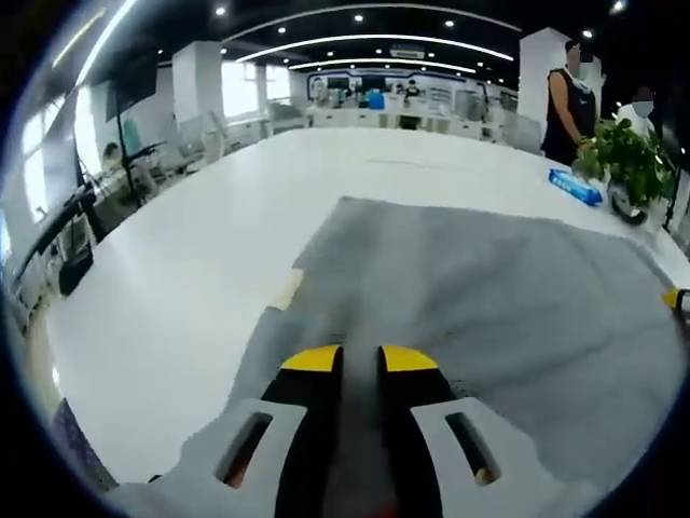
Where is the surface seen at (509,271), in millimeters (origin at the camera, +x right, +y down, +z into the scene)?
(131, 18, 159)

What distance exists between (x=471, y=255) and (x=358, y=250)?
0.097 m

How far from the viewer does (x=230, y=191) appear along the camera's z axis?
338mm

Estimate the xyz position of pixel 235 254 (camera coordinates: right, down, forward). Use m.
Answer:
(-0.113, 0.004, 0.199)

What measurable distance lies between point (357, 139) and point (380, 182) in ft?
1.342

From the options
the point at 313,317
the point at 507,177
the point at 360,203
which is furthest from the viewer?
the point at 507,177

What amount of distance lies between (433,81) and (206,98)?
203.79 inches

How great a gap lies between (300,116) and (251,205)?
254.1cm

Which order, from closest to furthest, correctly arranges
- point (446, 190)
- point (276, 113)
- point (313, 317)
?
point (313, 317), point (446, 190), point (276, 113)

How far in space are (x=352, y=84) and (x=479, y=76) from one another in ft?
10.957

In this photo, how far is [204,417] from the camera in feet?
0.263

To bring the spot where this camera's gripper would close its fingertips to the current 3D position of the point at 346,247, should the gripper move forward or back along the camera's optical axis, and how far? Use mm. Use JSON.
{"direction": "forward", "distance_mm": 70}

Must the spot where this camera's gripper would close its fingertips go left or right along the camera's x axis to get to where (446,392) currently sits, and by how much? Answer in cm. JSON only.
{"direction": "right", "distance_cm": 3.8}

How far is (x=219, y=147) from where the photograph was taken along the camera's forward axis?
1937 millimetres

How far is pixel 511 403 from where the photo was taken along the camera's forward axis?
0.080m

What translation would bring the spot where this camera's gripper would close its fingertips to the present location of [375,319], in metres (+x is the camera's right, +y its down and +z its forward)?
(0.016, -0.009, 0.008)

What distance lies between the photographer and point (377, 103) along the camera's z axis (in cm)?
269.2

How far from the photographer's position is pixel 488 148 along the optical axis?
697 mm

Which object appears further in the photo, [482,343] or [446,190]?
[446,190]

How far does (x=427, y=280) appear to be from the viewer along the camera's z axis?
0.156 m

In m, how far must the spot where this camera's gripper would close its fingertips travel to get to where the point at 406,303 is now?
0.043

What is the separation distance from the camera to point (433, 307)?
137mm

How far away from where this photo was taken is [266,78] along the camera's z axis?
4511 mm

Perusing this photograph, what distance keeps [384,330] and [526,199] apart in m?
0.362

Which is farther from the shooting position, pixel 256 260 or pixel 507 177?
pixel 507 177

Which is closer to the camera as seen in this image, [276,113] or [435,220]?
[435,220]

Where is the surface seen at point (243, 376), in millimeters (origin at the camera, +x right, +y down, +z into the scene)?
(-63, 71, 104)
